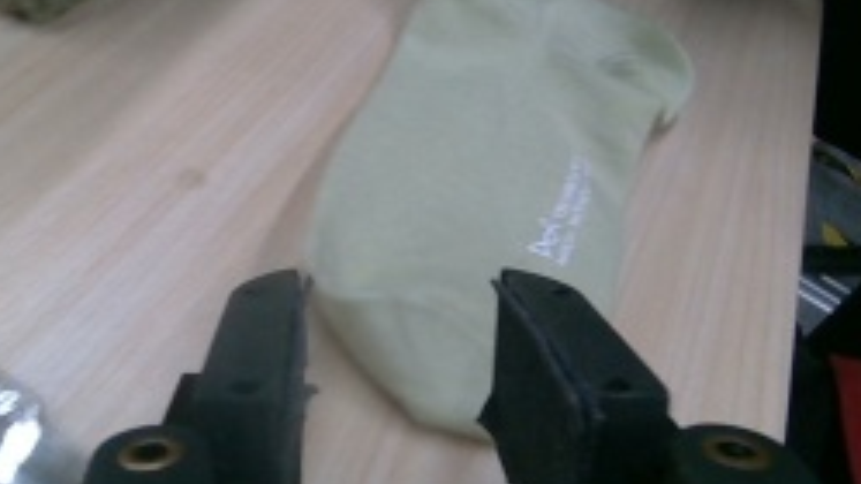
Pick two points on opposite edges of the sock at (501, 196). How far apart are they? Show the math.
Actual span ≈ 7.9 cm
Edge pixels: (349, 125), (621, 253)
Span in the image = √((621 − 349)² + (253 − 125)²) = 301 px
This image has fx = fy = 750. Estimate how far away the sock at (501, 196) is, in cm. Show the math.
Depth = focal length × actual span ÷ span in the image = 750 × 7.9 ÷ 301 = 19.7 cm
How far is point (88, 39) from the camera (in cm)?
17.7
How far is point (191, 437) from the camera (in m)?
0.071
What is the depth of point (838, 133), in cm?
128.0
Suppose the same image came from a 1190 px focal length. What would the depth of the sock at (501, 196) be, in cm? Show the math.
Depth = focal length × actual span ÷ span in the image = 1190 × 7.9 ÷ 301 = 31.2 cm
